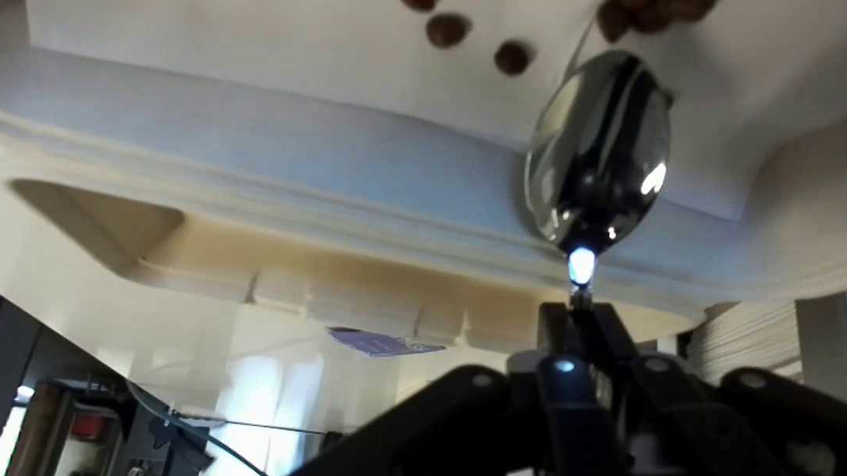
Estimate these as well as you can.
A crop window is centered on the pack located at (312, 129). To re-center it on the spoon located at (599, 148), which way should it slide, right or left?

right

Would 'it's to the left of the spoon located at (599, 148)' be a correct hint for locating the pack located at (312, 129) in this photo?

yes

